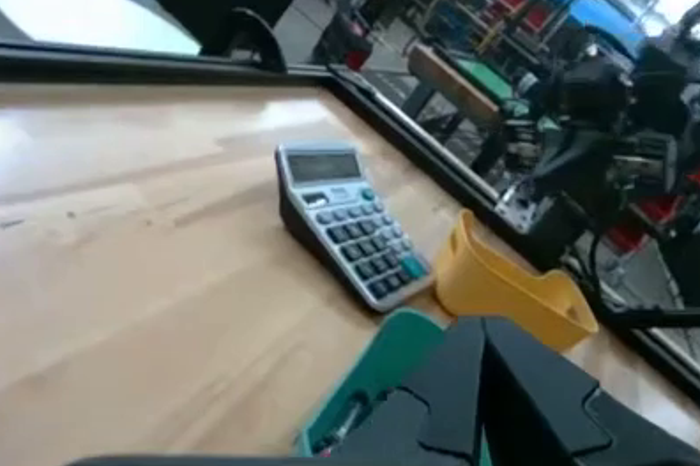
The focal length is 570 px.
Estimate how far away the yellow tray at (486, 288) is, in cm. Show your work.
True size ≈ 15.2 cm
Opposite edges: (441, 249), (580, 340)
Size in the image = sqrt((580 - 441)^2 + (340 - 249)^2) = 166 px
Depth = focal length * true size / size in the image = 570 * 15.2 / 166 = 52.2 cm
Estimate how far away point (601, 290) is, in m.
0.767
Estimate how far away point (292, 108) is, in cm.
64.5
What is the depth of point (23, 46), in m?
0.363
